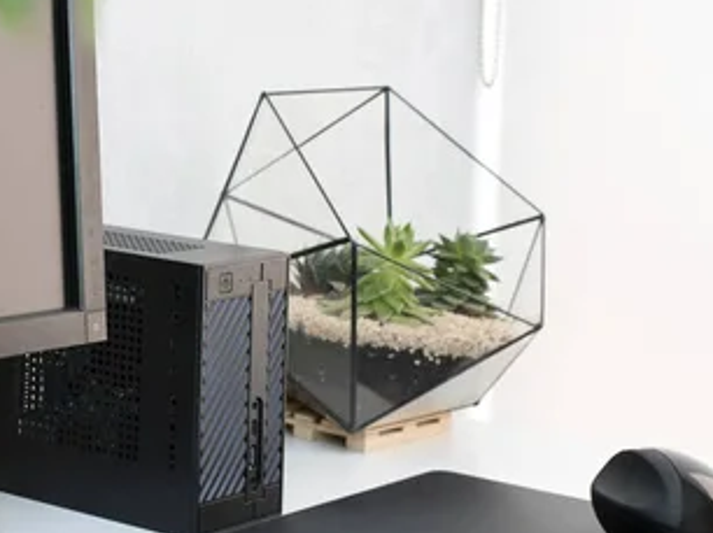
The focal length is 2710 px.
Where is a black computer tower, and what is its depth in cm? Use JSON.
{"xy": [157, 394], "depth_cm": 147.0}
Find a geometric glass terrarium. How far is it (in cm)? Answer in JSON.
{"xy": [385, 252], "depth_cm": 169.5}
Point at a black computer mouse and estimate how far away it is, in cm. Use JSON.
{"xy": [669, 508], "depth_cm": 139.9}
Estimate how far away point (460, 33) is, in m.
2.21
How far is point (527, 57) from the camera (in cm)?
227.9
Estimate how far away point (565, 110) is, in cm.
227.5
